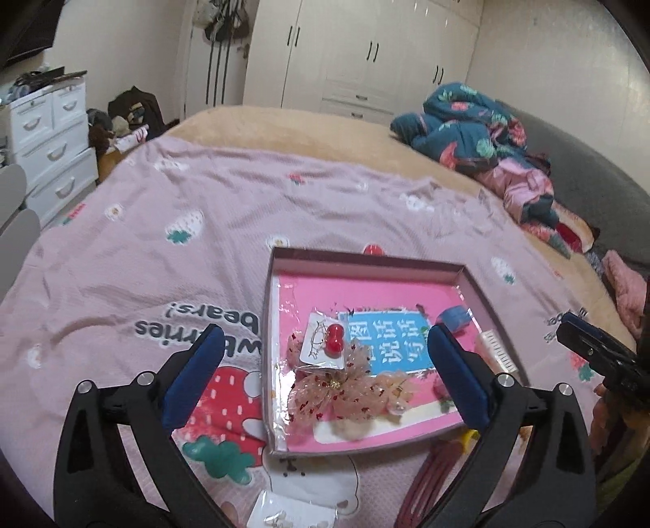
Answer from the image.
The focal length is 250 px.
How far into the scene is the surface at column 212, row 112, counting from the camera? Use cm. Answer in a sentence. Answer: Along the camera's viewing axis, the surface at column 212, row 112 is 103 centimetres out.
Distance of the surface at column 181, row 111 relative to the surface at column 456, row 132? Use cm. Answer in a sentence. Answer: Measured in 3D, the distance from the surface at column 456, row 132 to the surface at column 181, row 111 is 310 centimetres.
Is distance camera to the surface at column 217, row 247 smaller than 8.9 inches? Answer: No.
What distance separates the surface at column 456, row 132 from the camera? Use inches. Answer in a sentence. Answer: From the lens, the surface at column 456, row 132 is about 39 inches away.
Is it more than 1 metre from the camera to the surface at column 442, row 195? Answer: No.
